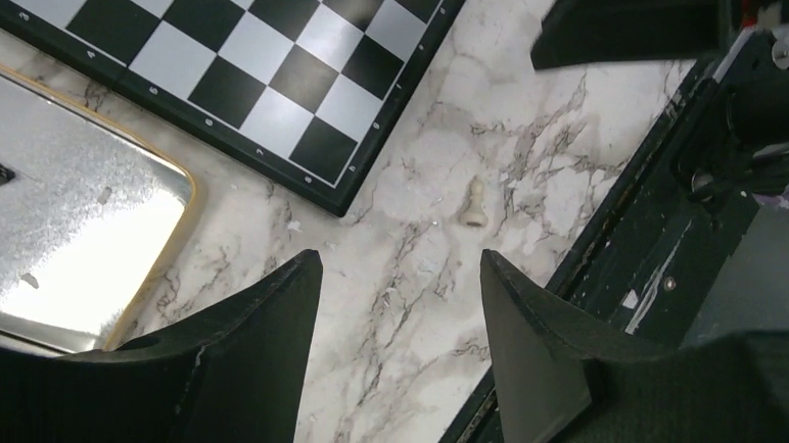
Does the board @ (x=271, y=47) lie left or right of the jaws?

left

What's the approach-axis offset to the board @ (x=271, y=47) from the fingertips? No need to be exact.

16cm

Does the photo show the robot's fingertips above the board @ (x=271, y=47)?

no

